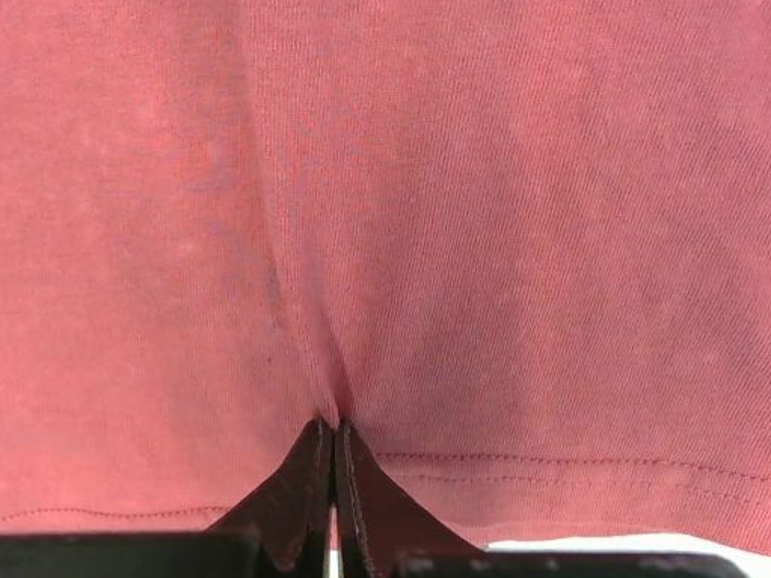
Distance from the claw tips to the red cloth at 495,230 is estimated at 63 mm.
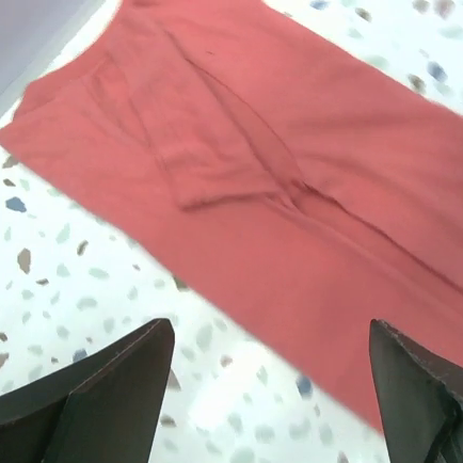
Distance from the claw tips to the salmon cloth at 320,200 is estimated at 220 mm.
